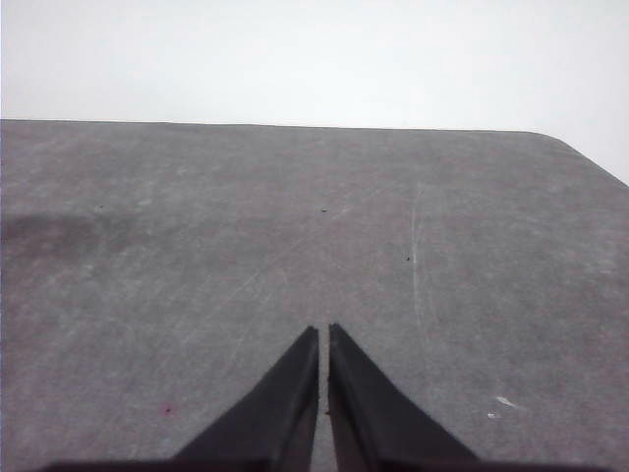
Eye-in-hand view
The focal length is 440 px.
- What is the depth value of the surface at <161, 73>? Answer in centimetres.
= 66.8
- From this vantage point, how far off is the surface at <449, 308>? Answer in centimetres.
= 33.5
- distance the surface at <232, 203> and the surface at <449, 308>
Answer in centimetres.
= 25.2
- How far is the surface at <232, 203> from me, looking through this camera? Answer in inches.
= 18.6
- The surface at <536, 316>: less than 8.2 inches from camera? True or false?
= false
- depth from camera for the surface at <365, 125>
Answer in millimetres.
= 707
